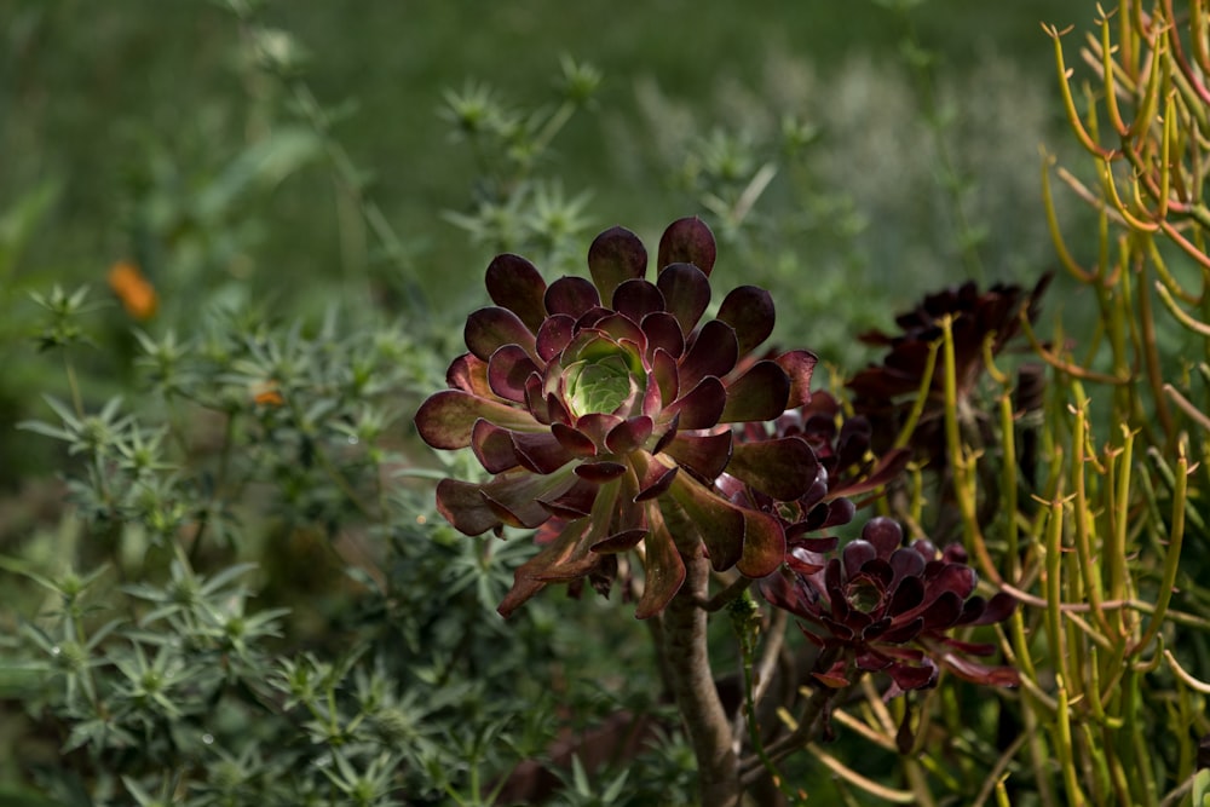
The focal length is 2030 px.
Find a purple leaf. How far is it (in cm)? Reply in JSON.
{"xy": [461, 418], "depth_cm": 94.5}
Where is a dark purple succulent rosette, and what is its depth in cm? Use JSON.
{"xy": [618, 414], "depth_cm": 90.6}
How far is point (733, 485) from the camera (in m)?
0.944
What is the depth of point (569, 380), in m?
0.927
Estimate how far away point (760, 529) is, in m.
0.904
